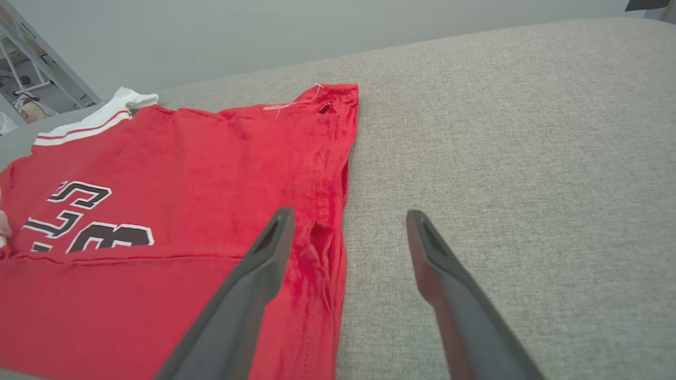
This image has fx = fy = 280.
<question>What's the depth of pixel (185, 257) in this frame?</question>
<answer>Its depth is about 18.2cm.</answer>
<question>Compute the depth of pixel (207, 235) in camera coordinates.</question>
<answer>Depth: 19.5cm.</answer>
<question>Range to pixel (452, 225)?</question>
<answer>Looks like 16.5cm.</answer>
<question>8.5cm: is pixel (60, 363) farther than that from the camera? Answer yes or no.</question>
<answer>Yes.</answer>
